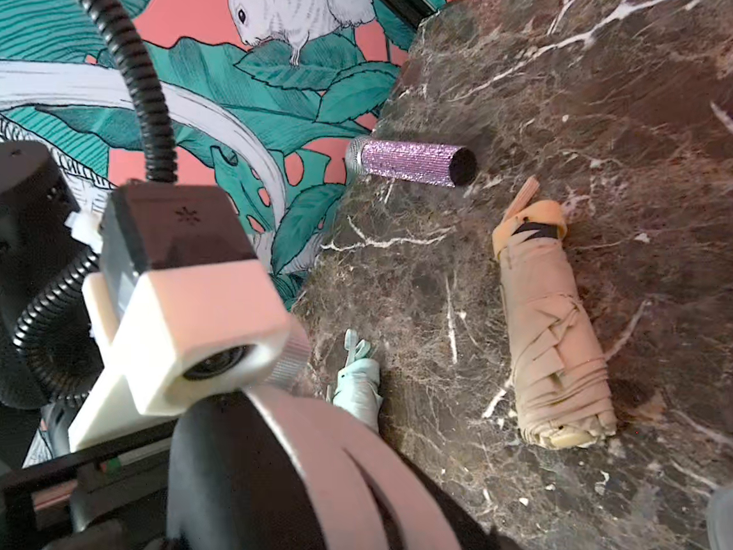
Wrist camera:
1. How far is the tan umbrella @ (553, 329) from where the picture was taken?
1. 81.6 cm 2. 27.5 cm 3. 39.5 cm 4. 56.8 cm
2
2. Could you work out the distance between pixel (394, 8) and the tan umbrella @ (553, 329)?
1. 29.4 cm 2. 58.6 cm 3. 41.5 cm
2
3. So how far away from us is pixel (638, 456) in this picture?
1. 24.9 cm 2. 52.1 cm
1
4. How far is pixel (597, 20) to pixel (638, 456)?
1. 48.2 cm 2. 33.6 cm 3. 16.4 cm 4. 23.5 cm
2
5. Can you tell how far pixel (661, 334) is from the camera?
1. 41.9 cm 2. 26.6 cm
2
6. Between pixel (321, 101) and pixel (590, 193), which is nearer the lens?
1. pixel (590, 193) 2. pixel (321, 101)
1
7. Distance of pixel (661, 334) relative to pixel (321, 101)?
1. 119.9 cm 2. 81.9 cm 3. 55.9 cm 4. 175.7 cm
3
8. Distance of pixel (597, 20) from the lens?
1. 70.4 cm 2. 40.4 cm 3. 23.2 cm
2
